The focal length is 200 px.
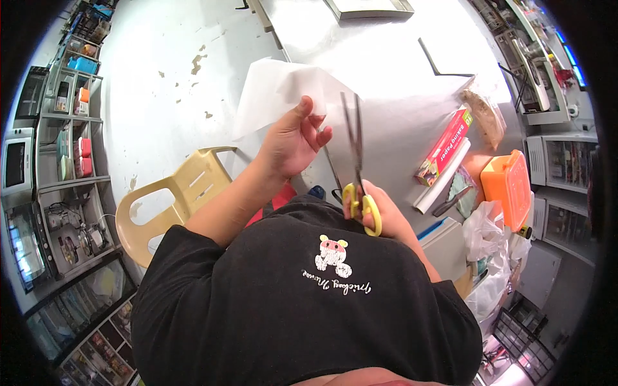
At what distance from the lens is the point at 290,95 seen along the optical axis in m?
0.226

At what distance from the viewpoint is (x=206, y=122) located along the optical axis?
4.276 ft

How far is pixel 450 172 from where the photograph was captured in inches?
18.63

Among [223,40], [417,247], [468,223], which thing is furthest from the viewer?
[223,40]

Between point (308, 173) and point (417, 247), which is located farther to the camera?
point (308, 173)

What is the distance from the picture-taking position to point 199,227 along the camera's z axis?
28.4 centimetres

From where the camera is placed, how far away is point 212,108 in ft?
4.196

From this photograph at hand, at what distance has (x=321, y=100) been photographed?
8.17 inches

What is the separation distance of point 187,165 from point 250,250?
0.908 m

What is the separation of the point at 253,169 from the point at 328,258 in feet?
0.495

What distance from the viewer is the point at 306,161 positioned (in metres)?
0.266

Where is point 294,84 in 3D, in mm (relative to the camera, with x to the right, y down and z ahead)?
(-10, -139, 217)

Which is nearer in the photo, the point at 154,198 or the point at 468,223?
the point at 468,223

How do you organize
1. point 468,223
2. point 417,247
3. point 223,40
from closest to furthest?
point 417,247 → point 468,223 → point 223,40

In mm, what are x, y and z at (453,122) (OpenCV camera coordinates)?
(492, -244, 467)

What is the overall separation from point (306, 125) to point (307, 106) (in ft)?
0.166

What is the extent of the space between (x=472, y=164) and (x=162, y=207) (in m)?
2.075

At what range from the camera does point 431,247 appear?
451 mm

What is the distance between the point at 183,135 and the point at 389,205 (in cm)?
160.2

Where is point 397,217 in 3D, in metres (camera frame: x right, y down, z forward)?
(0.149, 0.032, 0.284)

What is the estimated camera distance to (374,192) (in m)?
0.278

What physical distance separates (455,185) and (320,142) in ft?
1.732
